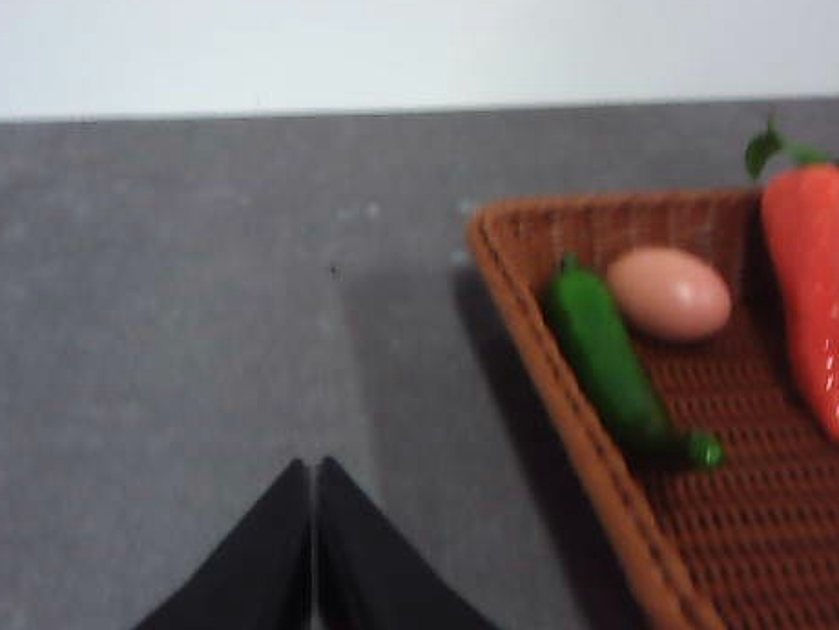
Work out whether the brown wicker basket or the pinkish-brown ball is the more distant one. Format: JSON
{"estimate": "pinkish-brown ball"}

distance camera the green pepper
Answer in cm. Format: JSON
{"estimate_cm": 35.7}

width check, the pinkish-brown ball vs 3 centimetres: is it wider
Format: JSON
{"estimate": true}

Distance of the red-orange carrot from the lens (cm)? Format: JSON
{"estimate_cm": 36.8}

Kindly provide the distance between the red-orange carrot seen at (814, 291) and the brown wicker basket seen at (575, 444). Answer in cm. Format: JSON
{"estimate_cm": 17.1}

